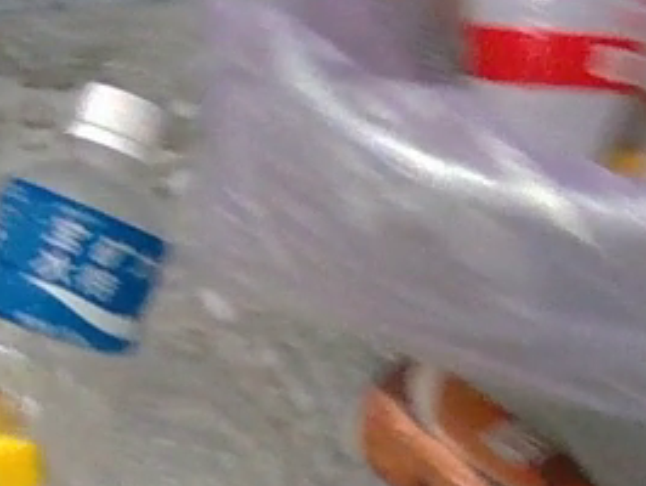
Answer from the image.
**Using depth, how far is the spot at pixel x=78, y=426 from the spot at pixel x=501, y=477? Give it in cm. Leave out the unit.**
16.6

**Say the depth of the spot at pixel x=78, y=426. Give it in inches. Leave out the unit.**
12.9

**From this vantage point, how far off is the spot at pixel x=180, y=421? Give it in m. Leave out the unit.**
0.522

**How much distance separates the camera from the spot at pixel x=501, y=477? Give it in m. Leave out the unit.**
0.373

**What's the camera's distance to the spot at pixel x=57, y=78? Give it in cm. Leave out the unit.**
76.8

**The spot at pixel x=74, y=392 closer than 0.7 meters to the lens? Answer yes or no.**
yes

